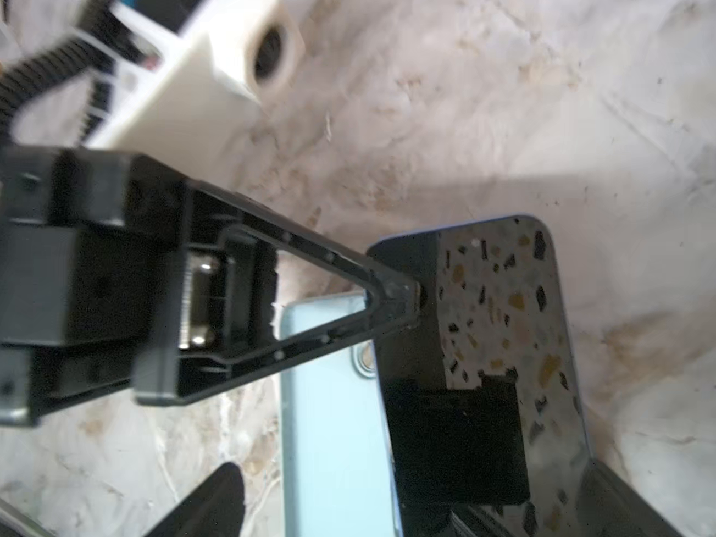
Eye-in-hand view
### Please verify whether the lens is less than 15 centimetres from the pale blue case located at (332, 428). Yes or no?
No.

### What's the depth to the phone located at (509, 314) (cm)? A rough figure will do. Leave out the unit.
13

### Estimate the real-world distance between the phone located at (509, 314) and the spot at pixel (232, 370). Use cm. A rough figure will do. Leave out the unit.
9

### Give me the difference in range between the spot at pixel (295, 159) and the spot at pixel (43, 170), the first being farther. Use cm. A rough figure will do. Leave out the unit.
15

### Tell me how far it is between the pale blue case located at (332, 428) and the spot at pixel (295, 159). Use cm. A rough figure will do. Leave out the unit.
16

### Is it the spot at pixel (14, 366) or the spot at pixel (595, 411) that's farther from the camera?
spot at pixel (595, 411)

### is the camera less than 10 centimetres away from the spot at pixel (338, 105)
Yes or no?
No.

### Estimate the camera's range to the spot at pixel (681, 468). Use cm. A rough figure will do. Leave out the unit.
12

